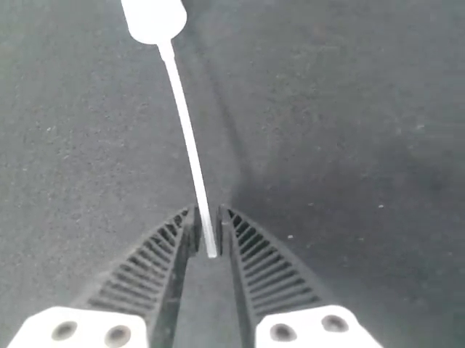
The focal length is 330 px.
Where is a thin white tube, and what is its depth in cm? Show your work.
Pixel: (167, 51)
Edge pixels: (164, 42), (215, 256)
Span in pixels = sqrt((215 - 164)^2 + (256 - 42)^2) = 220 px
Actual span ≈ 9.2 cm
Distance = focal length * actual span / span in pixels = 330 * 9.2 / 220 = 13.8 cm
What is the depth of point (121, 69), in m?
0.154
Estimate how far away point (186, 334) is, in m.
0.133
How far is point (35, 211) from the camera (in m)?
0.163
